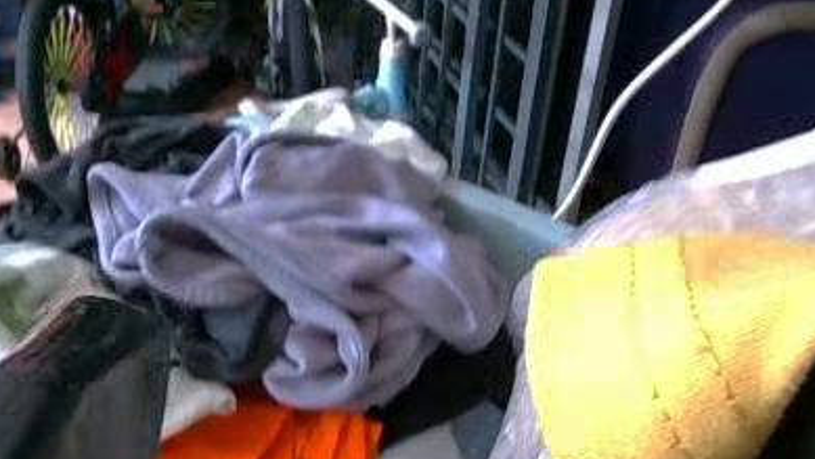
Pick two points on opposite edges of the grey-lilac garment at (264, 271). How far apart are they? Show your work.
Actual size ≈ 21.2 cm
Endpoints: (105, 271), (495, 271)
Size in the image = 495 - 105 = 390 px
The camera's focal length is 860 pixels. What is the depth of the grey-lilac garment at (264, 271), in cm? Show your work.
Distance = focal length · actual size / size in the image = 860 · 21.2 / 390 = 46.7 cm
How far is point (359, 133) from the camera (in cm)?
64.6
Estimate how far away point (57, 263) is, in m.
0.431
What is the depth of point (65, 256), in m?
0.438
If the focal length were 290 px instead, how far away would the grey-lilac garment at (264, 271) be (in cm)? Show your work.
Distance = focal length · actual size / size in the image = 290 · 21.2 / 390 = 15.8 cm
